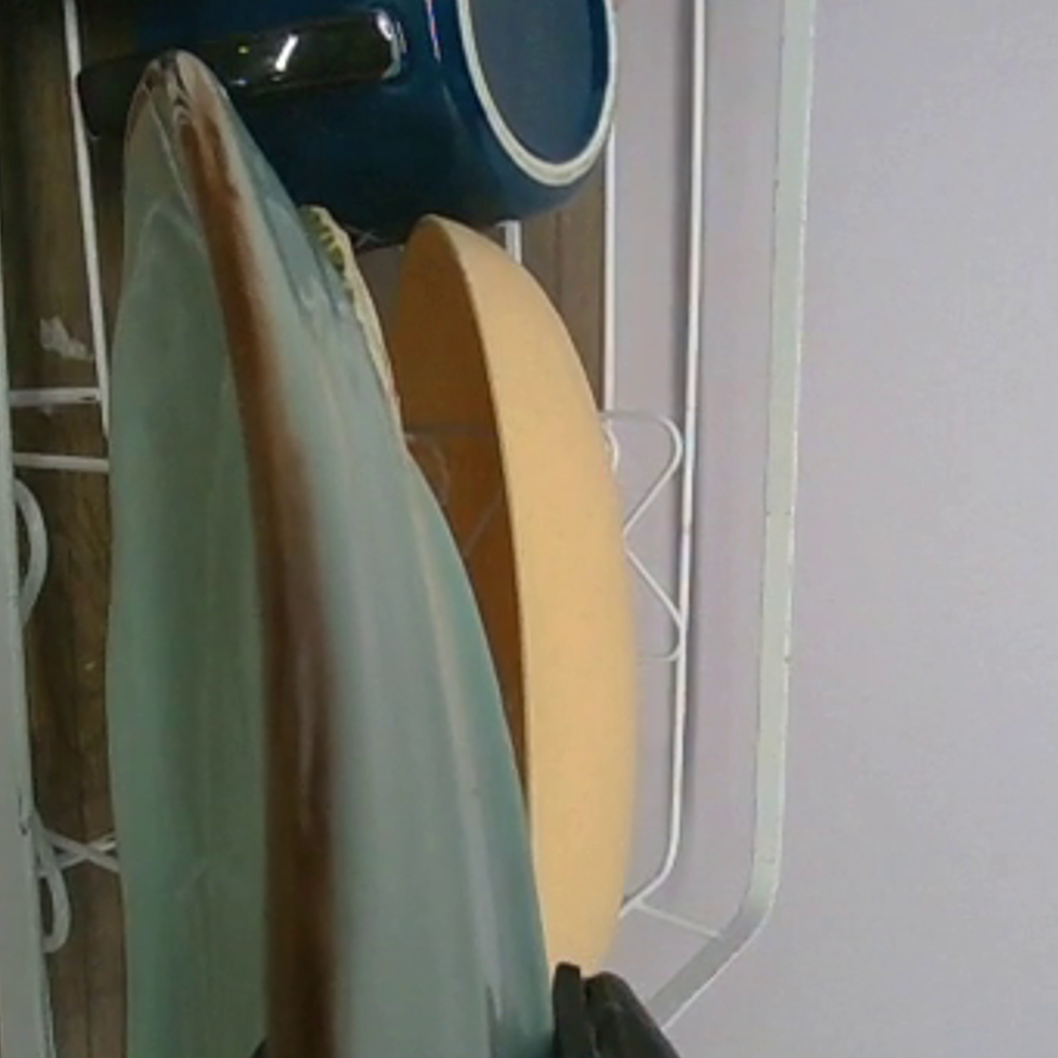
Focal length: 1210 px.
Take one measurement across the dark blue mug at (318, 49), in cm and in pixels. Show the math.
Real size ≈ 11.3 cm
Edge pixels: (134, 49), (615, 49)
Size in pixels = 615 − 134 = 481 px
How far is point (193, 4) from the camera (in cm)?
26.5
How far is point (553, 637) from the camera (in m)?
0.200
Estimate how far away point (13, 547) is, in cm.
15.7
